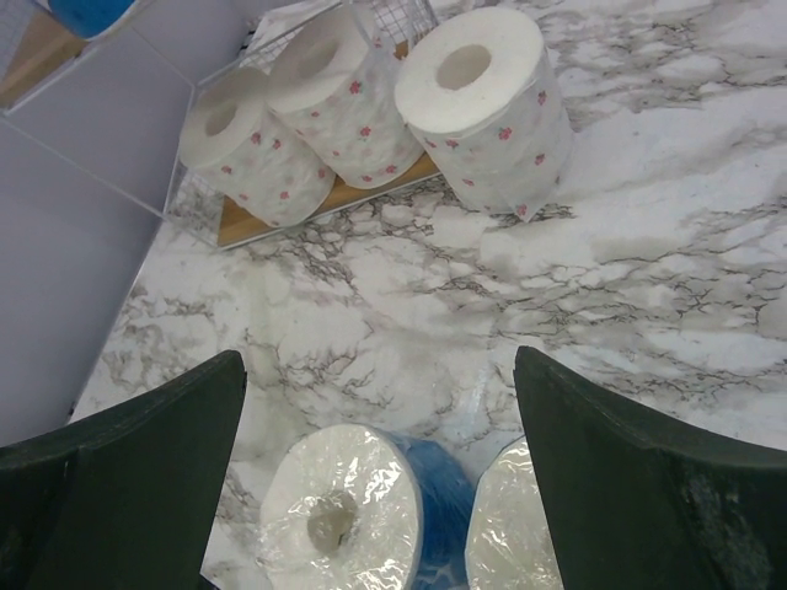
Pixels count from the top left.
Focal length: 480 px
Moving the wooden board at (47, 46) away from the photo's centre by pulling: which side is the puller on, right or left?
Left.

Which side of the roll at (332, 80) is its near side to the gripper, right or left, as the camera sees it?
Right.

